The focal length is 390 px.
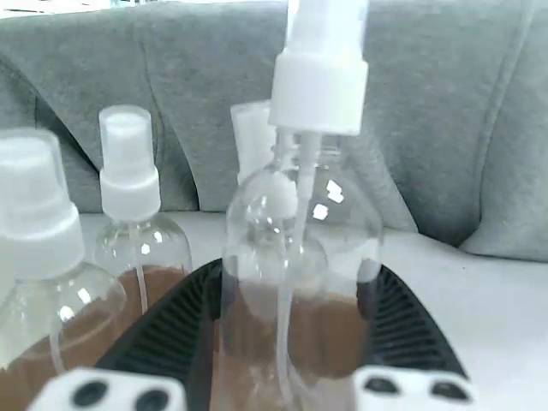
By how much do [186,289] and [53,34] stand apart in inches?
10.14

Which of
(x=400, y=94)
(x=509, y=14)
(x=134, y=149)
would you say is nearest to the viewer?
(x=134, y=149)

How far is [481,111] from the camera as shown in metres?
0.257

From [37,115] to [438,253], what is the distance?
0.372 m

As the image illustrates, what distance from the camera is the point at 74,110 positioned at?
329mm

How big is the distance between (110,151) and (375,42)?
0.556ft

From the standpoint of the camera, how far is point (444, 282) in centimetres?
30.0

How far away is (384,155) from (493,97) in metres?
0.090

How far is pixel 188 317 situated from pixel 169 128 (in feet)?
0.806

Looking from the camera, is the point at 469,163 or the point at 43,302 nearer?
the point at 43,302

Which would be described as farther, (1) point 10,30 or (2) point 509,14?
(1) point 10,30

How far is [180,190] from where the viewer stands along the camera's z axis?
1.296ft

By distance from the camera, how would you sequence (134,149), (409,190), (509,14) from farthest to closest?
(409,190), (509,14), (134,149)

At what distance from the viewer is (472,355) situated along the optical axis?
0.228 m

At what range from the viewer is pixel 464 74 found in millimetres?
241

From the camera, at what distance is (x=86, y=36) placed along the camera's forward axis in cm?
27.4

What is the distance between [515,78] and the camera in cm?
23.1

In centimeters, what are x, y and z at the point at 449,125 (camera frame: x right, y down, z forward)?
(12.0, -5.7, 27.4)

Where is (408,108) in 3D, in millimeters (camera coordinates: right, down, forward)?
(91, -69, 272)

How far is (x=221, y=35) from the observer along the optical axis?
251 mm

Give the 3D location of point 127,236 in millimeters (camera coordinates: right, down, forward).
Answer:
(-66, 13, 168)

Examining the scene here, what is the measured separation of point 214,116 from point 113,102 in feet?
0.281

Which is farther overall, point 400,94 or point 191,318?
point 400,94
